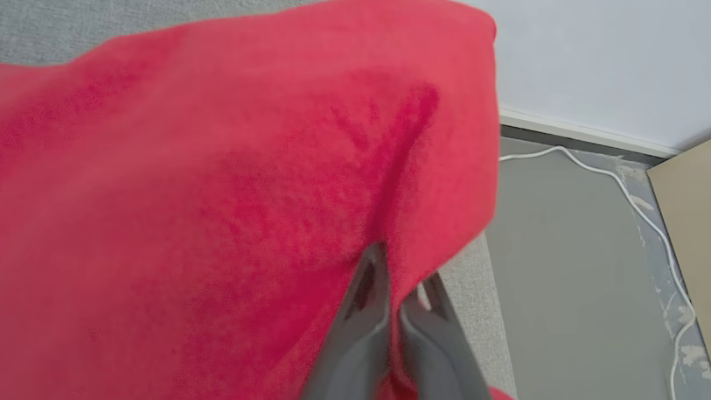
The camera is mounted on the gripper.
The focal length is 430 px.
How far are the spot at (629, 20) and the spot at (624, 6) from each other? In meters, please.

About 0.029m.

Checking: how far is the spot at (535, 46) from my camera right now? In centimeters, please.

About 49.8cm.

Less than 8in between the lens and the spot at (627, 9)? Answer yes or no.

No.

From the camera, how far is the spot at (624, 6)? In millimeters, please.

About 436mm.

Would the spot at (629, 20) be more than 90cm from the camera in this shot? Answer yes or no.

No.

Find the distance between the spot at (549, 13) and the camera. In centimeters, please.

About 45.5cm.

